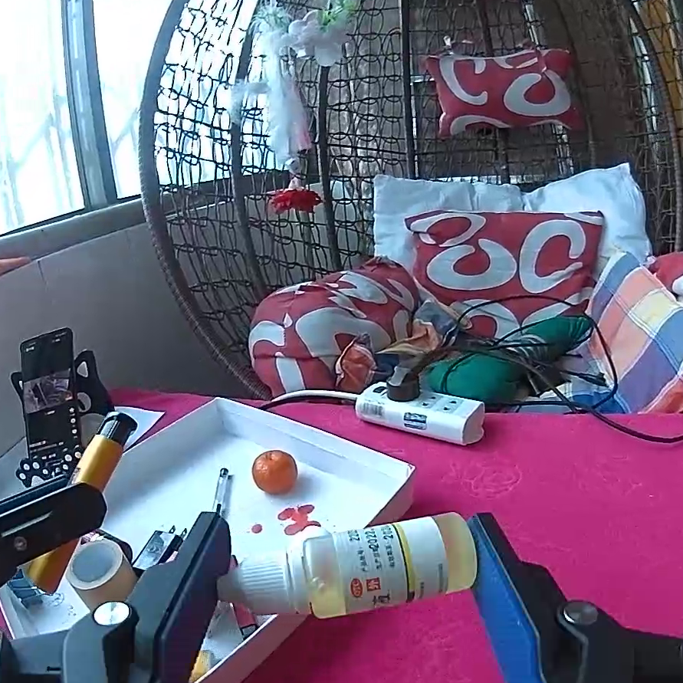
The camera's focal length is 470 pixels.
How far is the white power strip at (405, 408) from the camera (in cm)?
48.8
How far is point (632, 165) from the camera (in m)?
0.751
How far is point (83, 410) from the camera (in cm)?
50.6
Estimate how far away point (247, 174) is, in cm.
76.4
